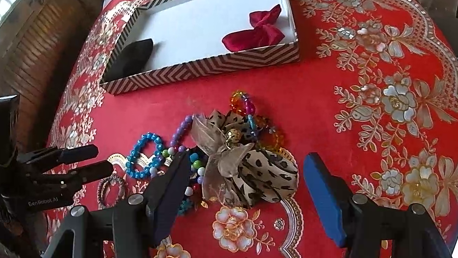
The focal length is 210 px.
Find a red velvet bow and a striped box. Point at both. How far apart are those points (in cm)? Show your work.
Red velvet bow: at (263, 35), depth: about 27.1 cm
Striped box: at (279, 54), depth: about 25.2 cm
Difference in the image plane: about 3.4 cm
Depth difference = 27.1 - 25.2 = 1.9 cm
Distance = sqrt(difference in the image plane^2 + depth difference^2) = sqrt(3.4^2 + 1.9^2) = 3.9 cm
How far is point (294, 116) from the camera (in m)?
0.233
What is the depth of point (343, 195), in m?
0.076
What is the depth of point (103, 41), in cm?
47.9
